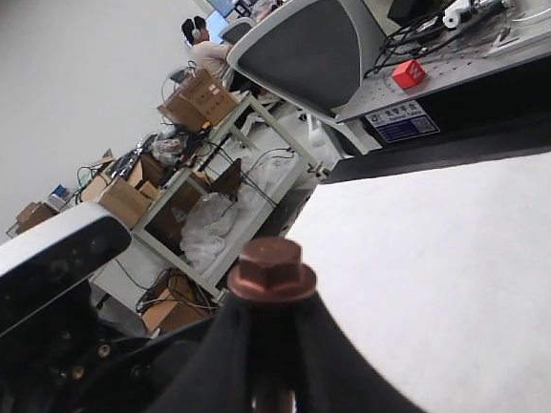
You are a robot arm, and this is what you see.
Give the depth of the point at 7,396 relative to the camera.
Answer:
221 mm
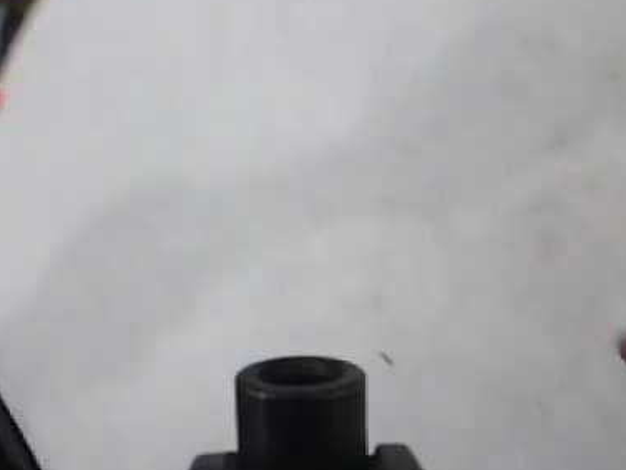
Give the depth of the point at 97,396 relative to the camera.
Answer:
365 mm
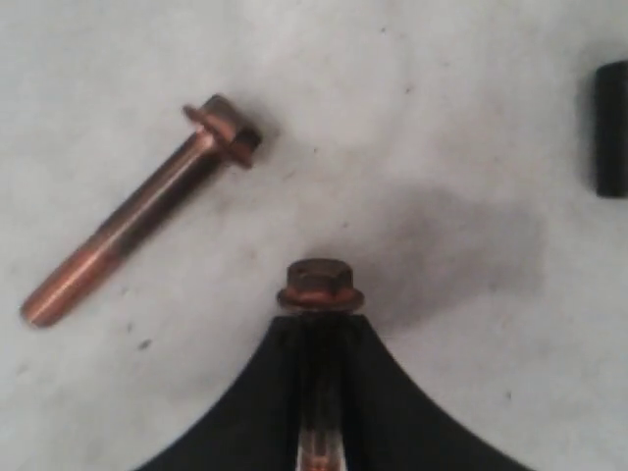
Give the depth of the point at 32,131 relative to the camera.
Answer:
108 mm
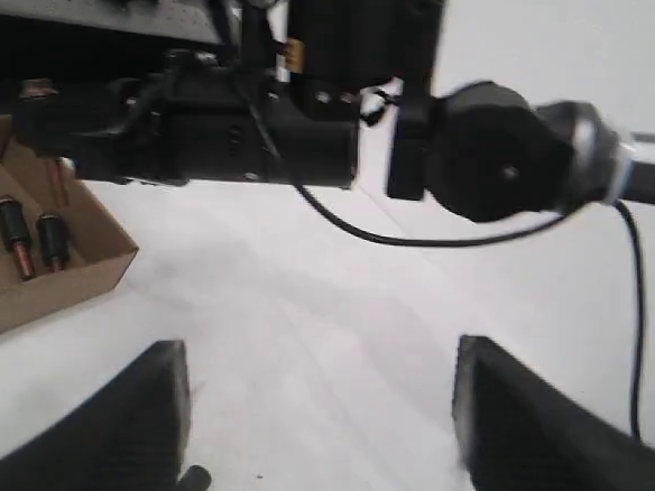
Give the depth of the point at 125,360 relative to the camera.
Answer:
384 mm
